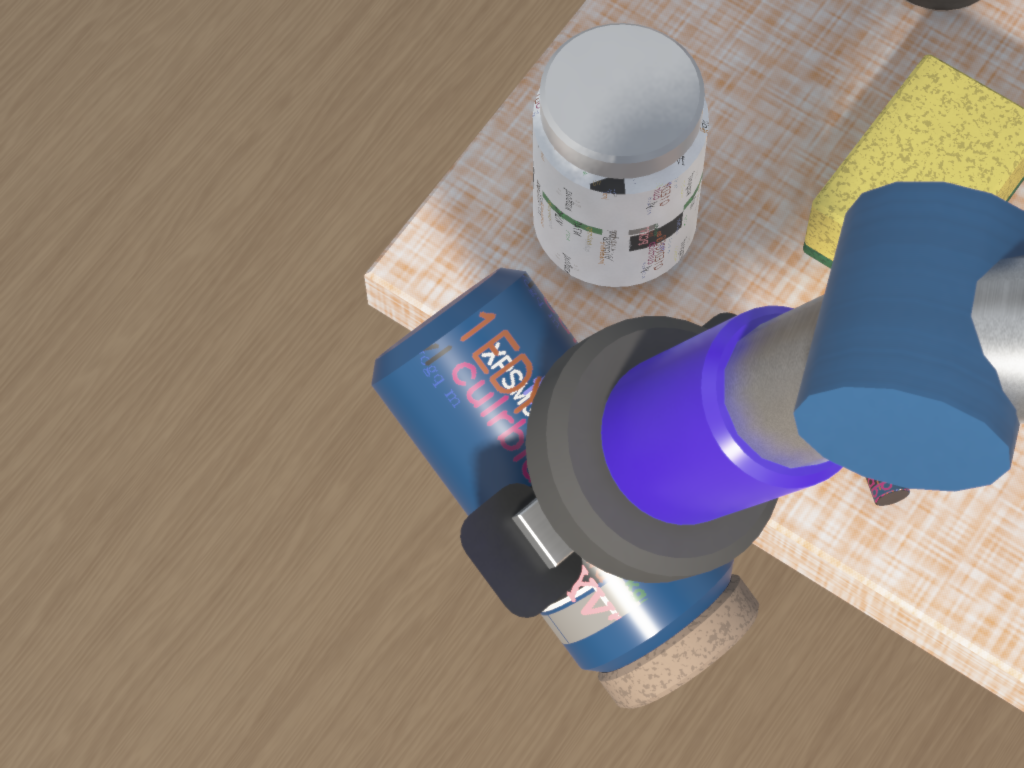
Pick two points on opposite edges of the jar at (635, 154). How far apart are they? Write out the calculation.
Real span ≈ 6.5 cm
Edges: (533, 154), (704, 154)
Span in pixels = 704 - 533 = 171 px
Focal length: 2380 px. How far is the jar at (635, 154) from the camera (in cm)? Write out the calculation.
Distance = focal length * real span / span in pixels = 2380 * 6.5 / 171 = 90.5 cm
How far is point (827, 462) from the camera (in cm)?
66.4
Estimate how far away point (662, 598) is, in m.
0.77
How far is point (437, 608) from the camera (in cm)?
184.4
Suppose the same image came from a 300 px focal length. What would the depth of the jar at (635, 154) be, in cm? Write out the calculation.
Distance = focal length * real span / span in pixels = 300 * 6.5 / 171 = 11.4 cm
